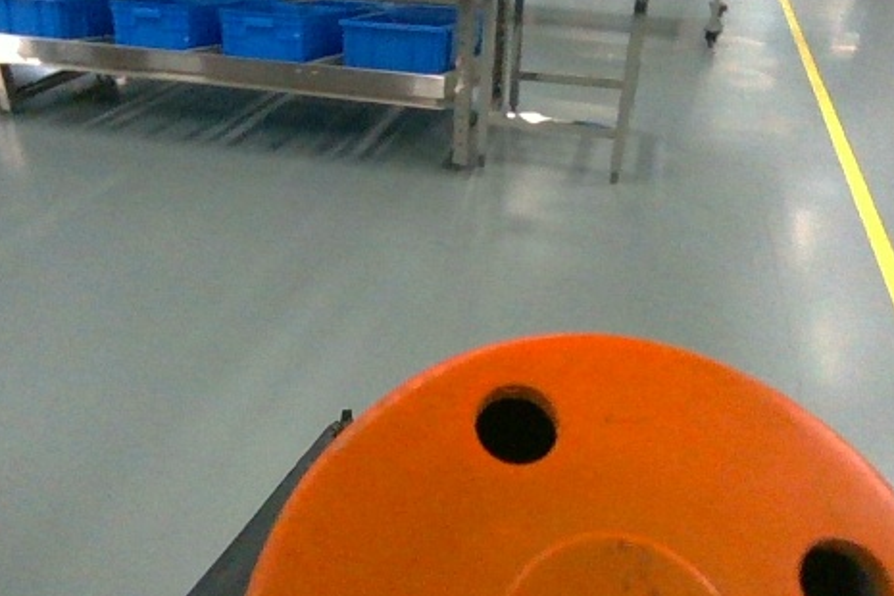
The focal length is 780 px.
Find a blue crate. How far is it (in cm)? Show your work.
Location: (410, 39)
Endpoints: (345, 40), (454, 40)
Apparent span = 454 - 345 = 109 px
Actual span ≈ 35.8 cm
Depth = focal length × actual span / apparent span = 780 × 35.8 / 109 = 256.2 cm
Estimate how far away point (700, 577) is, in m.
0.072
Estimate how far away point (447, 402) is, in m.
0.085
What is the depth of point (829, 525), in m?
0.075
